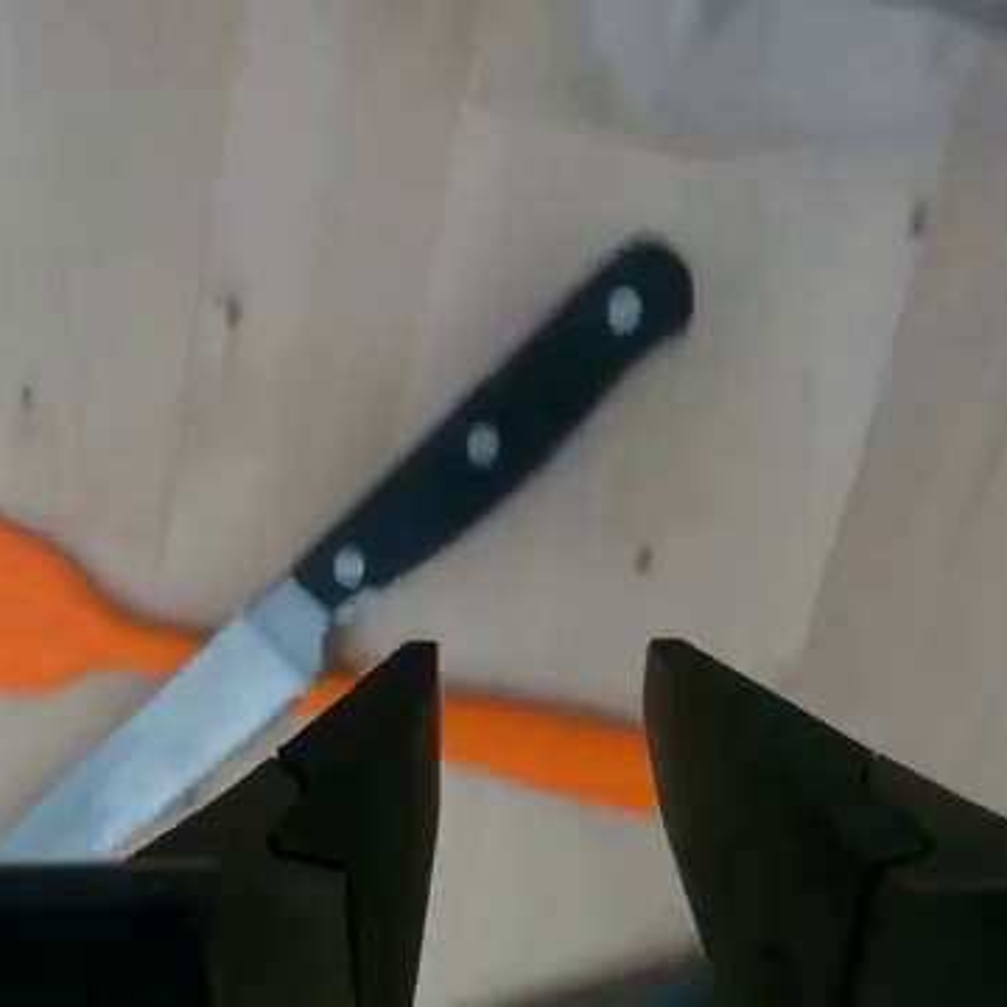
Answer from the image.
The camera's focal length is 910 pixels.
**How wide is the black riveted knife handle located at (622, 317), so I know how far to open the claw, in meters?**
0.019

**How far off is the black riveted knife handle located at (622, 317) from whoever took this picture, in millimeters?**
165

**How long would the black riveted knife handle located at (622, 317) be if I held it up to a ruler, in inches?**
3.7

